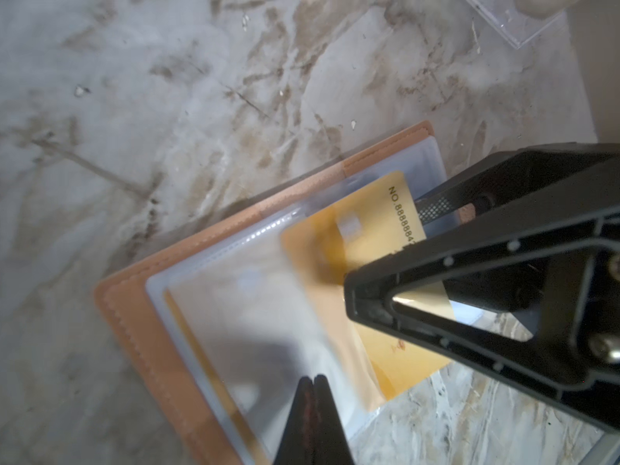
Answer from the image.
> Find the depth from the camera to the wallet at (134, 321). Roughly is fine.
88 millimeters
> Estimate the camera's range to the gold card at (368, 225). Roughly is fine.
100 millimeters
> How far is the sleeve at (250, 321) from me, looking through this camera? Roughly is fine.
96 millimeters
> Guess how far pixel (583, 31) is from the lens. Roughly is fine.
217 millimeters
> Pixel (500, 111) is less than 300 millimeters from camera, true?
yes
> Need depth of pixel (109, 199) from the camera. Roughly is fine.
87 millimeters
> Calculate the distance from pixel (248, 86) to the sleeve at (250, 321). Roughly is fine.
86 millimeters
